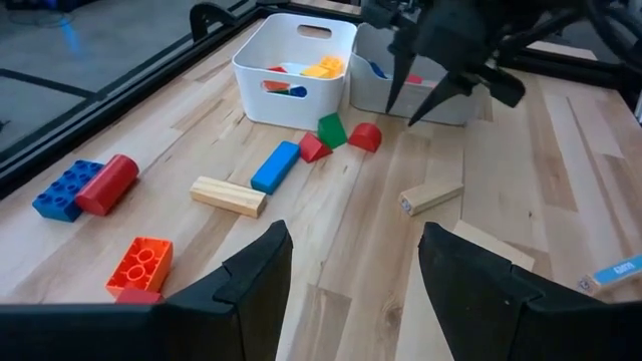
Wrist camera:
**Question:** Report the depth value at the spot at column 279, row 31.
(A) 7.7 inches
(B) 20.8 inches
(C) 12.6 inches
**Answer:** (B) 20.8 inches

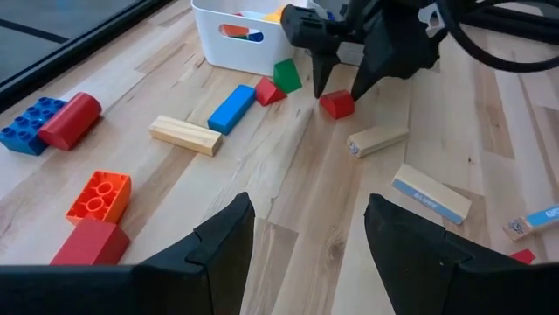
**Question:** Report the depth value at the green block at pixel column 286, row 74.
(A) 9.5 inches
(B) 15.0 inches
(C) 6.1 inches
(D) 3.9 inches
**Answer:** (B) 15.0 inches

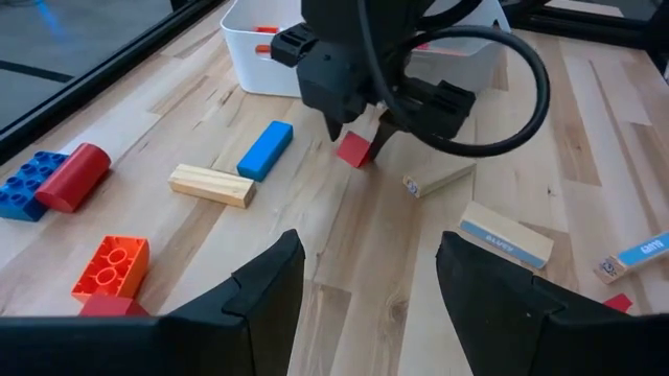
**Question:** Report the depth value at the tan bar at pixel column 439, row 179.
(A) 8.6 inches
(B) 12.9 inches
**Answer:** (B) 12.9 inches

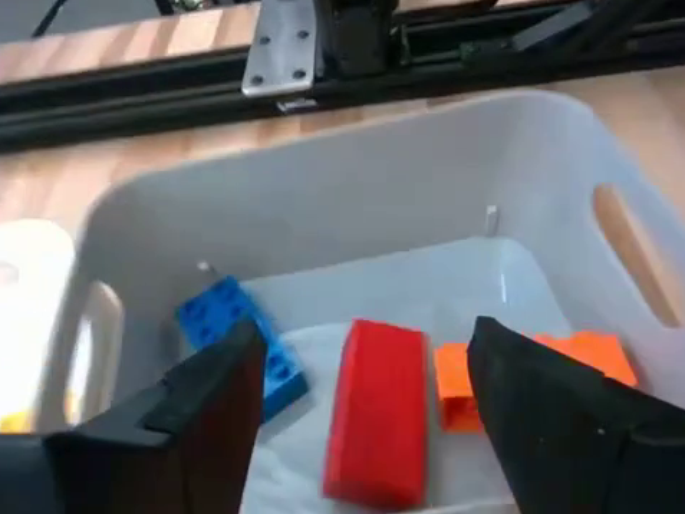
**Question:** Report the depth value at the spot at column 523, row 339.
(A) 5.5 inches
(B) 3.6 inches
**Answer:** (B) 3.6 inches

